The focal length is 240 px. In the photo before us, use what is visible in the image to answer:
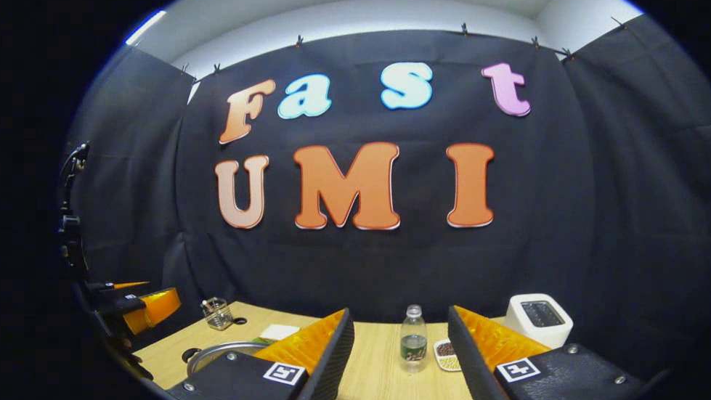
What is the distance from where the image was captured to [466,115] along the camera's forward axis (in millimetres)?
653

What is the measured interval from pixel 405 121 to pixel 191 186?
877mm

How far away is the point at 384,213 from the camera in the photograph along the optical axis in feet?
2.334

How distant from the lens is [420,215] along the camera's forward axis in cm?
68.6

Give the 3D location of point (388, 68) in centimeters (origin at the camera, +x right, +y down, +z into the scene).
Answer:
(9.4, -53.4, 72.9)

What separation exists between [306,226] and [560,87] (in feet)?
3.578

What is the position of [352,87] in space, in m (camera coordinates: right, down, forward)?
(-0.024, -0.451, 0.761)

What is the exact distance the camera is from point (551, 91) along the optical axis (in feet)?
1.821

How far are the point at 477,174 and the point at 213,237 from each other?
3.414 feet

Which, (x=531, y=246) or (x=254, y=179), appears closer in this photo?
(x=531, y=246)

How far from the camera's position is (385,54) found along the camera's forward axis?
73.4 centimetres

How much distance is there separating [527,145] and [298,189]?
30.35 inches

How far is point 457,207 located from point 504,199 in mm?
151

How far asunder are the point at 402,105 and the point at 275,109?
481 mm

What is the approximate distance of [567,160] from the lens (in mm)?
549

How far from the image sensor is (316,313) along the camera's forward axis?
0.774 metres

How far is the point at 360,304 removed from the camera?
0.727 meters

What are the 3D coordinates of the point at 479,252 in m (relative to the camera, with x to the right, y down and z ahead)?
(0.371, 0.174, 0.633)

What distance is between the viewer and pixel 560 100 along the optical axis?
0.546 m
